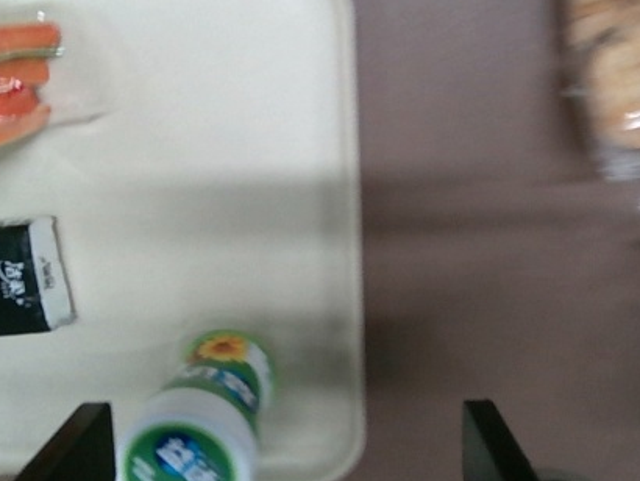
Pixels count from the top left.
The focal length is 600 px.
Compute the depth of the bottle at [191, 458] in camera coordinates. I need it in metres. No need to be exact. Just the number.
0.23
Compute the depth of point [436, 231] in camera coordinates. I need it in metres. No need to be exact. Just the number.
0.29
Compute the depth of point [464, 117] in camera coordinates. I need it in metres. No need to be exact. Just the number.
0.27
Compute the depth of point [420, 42] in camera coordinates. I need it in metres. No need to be exact. Just the number.
0.27
